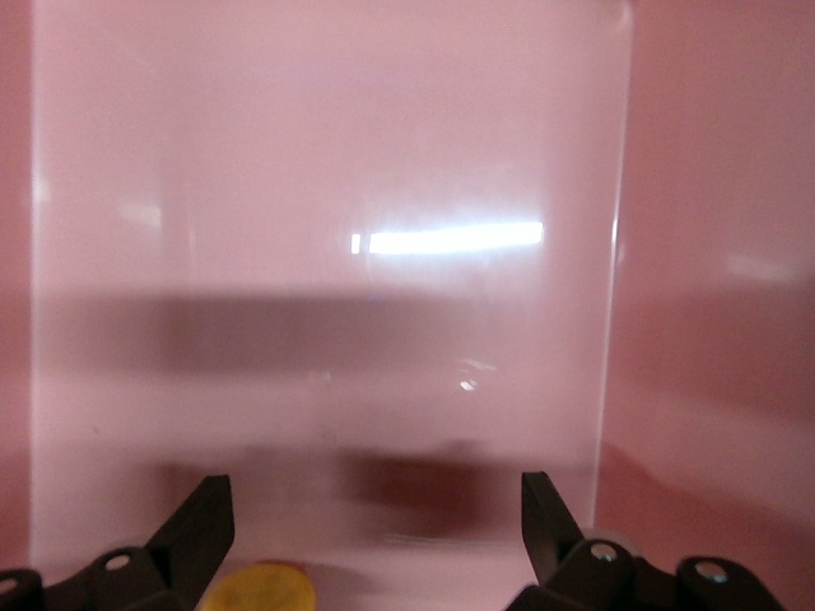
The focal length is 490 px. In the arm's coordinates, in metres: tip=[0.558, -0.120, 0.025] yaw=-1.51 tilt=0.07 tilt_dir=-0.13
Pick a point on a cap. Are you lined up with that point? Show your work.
Cap: pixel (260, 591)
Where the gripper would land: (381, 458)
Gap right in the picture ≈ -0.046 m
Gap up in the picture ≈ -0.046 m
Picture right, in the arm's axes = (cos(yaw), sin(yaw)) = (cos(-1.51), sin(-1.51)) = (0.061, -0.998)
Picture up, in the arm's axes = (-sin(yaw), cos(yaw)) = (0.998, 0.061)
Move = gap right × picture right + gap up × picture up = -0.046 × (0.061, -0.998) + (-0.046) × (0.998, 0.061) = (-0.049, 0.043) m
Goal = tip + move = (0.558, -0.120) + (-0.049, 0.043) = (0.509, -0.077) m
Distance to move = √((-0.049)² + 0.043²) = 0.065 m
Lined up (within 0.02 m)? 0.065 ≥ 0.02, so no
